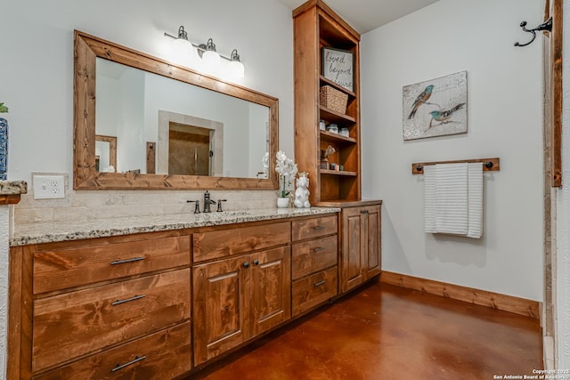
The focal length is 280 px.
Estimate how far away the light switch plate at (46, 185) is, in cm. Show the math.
Opposite edges: (32, 186), (65, 186)
Physical size ≈ 16.8 cm
Apparent size = 65 − 32 = 33 px
Distance from the camera = focal length × physical size ÷ apparent size = 280 × 16.8 ÷ 33 = 142.5 cm
